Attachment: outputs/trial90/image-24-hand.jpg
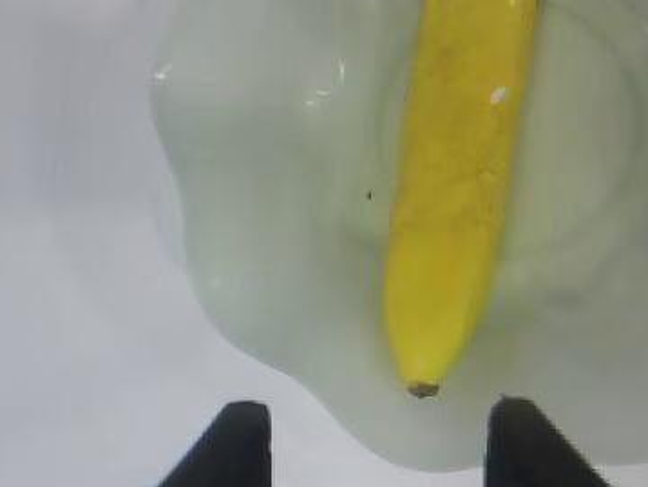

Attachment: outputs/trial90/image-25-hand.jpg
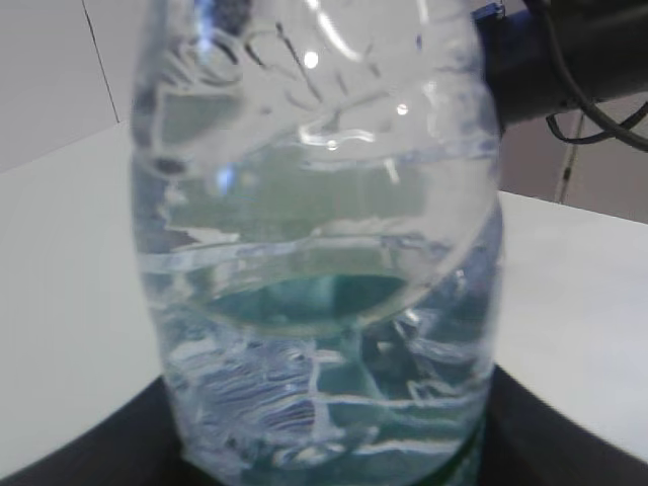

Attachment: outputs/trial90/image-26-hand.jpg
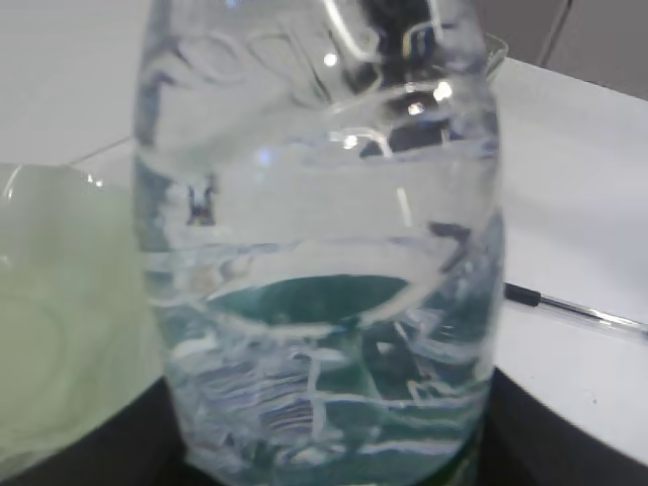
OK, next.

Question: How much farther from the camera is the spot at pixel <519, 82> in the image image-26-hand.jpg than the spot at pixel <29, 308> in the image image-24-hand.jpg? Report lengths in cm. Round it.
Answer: 32 centimetres

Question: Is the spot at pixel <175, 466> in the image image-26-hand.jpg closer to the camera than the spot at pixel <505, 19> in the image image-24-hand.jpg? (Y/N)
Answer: Y

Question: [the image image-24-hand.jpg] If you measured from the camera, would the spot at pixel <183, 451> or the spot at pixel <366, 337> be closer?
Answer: the spot at pixel <366, 337>

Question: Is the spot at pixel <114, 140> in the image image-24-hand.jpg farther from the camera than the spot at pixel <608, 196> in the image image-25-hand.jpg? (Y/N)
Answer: N

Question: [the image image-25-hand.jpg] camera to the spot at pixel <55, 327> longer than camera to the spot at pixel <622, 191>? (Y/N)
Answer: N

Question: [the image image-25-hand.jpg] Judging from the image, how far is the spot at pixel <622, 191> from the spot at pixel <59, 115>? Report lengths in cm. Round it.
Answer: roughly 161 centimetres

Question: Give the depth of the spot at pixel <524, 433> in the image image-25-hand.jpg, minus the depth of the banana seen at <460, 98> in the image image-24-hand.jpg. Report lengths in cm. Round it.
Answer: -21 centimetres

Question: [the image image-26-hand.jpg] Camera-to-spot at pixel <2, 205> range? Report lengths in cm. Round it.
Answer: roughly 30 centimetres

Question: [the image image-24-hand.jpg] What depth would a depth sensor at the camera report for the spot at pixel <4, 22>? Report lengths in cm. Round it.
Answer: roughly 35 centimetres

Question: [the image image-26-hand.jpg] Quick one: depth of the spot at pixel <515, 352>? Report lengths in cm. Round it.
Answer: roughly 31 centimetres

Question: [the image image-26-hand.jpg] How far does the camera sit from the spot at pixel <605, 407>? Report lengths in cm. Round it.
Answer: roughly 29 centimetres

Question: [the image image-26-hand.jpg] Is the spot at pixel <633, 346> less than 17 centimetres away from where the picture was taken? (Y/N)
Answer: N

